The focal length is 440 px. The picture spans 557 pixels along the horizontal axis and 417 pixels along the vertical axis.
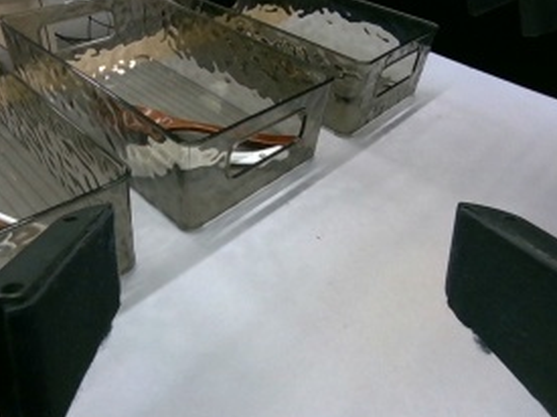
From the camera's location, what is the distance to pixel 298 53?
0.404m

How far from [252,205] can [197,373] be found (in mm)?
139

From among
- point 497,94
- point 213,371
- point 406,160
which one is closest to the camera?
point 213,371

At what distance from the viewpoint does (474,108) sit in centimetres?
50.4

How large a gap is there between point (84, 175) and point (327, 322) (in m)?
0.181

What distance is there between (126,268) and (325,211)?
0.154 m

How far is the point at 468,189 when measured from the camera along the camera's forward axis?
38.8 centimetres

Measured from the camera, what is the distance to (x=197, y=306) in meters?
0.264

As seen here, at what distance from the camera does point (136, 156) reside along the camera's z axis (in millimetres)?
302

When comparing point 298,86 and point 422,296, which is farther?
point 298,86

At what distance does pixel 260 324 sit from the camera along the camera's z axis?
261 millimetres

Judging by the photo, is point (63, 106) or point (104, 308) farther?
point (63, 106)

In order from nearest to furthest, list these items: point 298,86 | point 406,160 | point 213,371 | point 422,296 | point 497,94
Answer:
1. point 213,371
2. point 422,296
3. point 298,86
4. point 406,160
5. point 497,94

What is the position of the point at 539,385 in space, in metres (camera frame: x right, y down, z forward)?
(0.044, 0.030, 0.077)

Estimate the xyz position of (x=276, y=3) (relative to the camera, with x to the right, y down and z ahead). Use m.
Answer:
(-0.003, -0.272, 0.572)

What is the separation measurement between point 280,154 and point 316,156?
6.3cm

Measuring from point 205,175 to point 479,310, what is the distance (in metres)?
0.216

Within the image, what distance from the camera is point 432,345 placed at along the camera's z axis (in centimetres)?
26.8

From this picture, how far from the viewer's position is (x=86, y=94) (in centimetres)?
31.0

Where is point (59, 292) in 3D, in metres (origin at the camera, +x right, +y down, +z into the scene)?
(-0.034, 0.013, 0.067)

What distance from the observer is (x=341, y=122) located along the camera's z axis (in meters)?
0.416

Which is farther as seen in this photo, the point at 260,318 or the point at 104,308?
the point at 260,318

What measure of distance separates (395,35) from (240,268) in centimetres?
34.7
